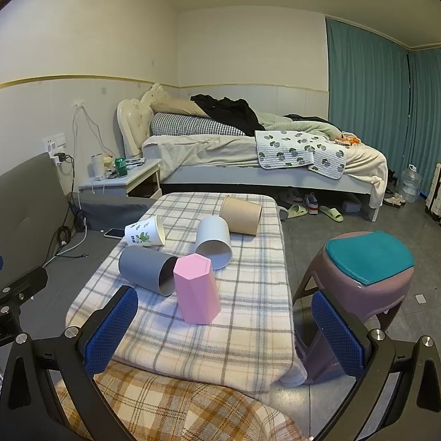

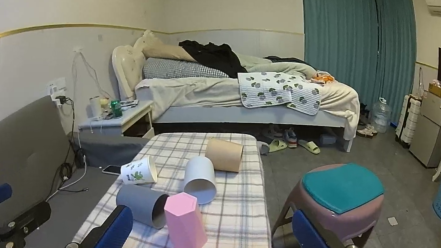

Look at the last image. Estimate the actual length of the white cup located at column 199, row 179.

11.1 cm

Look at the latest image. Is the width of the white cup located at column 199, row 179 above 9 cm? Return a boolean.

false

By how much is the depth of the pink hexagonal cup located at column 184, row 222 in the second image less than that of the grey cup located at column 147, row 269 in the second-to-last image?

5.0 cm

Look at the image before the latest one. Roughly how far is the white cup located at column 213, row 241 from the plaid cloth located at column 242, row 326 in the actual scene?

16.1 cm

